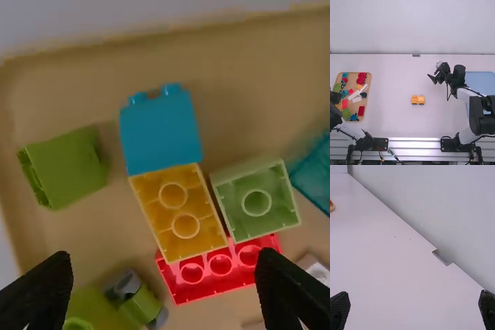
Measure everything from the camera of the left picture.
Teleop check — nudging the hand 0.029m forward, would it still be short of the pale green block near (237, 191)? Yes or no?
Yes.
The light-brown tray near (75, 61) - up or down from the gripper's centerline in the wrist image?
up
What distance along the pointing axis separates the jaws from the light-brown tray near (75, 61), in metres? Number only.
0.081
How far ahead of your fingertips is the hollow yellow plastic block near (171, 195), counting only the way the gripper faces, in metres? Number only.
0.042
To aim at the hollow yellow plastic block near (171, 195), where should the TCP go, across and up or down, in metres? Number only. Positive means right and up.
(+0.003, +0.003)
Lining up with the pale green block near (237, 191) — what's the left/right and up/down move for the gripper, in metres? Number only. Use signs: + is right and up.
(+0.036, +0.006)
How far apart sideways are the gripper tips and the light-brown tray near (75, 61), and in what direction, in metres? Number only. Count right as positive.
-0.047
